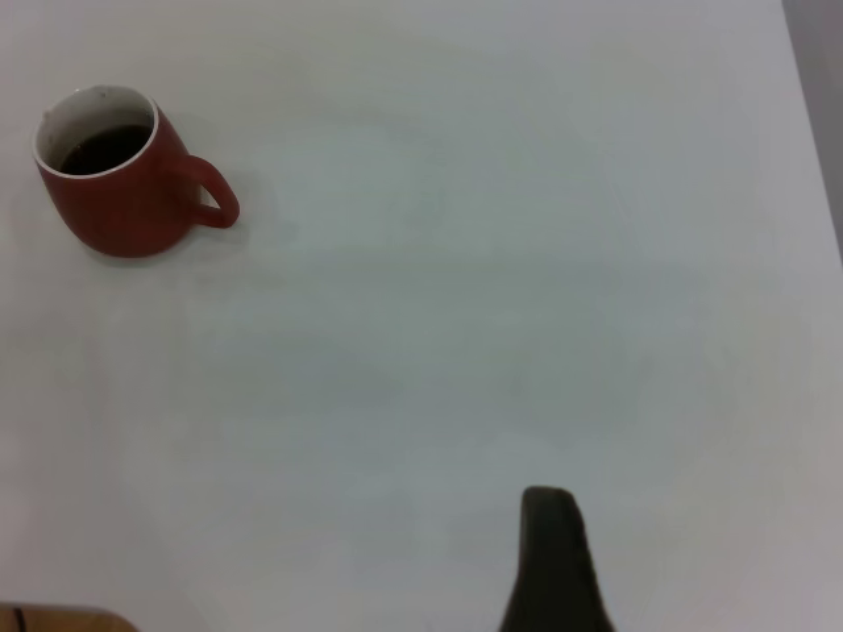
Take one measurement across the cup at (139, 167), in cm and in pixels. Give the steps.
True span ≈ 9.7 cm
Opposite edges: (71, 231), (177, 132)
Span in pixels = √((177 − 71)² + (231 − 132)²) = 145 px
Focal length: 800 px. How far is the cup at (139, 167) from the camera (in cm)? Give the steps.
Depth = focal length × true span / span in pixels = 800 × 9.7 / 145 = 53.5 cm
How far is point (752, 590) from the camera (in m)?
0.45
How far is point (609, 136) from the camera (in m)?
0.62
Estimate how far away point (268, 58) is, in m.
0.66
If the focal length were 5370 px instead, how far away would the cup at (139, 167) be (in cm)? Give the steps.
Depth = focal length × true span / span in pixels = 5370 × 9.7 / 145 = 359.2 cm
